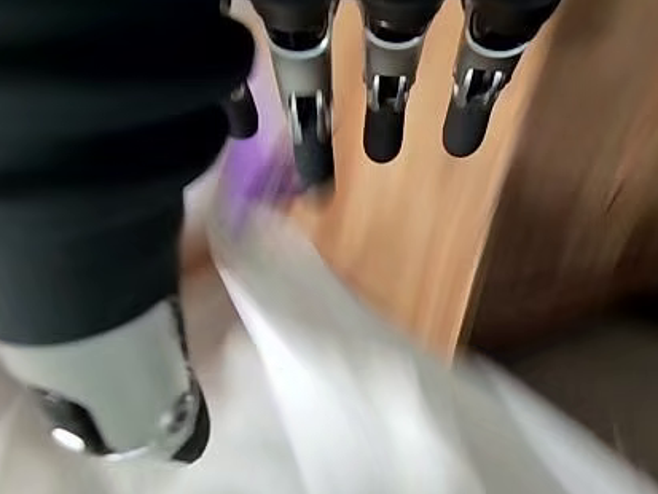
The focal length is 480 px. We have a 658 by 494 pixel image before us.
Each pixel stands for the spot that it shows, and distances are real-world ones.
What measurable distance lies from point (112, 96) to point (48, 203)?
0.55 inches

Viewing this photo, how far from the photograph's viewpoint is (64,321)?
66mm

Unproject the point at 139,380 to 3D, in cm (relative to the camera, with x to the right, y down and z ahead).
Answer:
(-2.9, 2.1, 7.5)

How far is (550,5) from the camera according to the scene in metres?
0.088

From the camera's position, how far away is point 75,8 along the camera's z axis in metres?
0.045

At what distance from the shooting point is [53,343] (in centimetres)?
6.8

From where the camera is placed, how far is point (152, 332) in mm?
74

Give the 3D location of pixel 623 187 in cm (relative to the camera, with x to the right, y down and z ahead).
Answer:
(33.9, -6.9, 54.4)

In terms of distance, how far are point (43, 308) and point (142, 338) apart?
14 millimetres

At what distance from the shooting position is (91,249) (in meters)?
0.061

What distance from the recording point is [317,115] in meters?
0.154

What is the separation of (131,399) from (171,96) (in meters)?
0.047

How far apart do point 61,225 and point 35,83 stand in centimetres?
1.7

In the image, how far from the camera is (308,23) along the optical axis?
4.35 inches

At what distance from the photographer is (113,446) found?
0.250 ft

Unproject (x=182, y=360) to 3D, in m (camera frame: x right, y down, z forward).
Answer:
(-0.025, 0.019, 0.082)
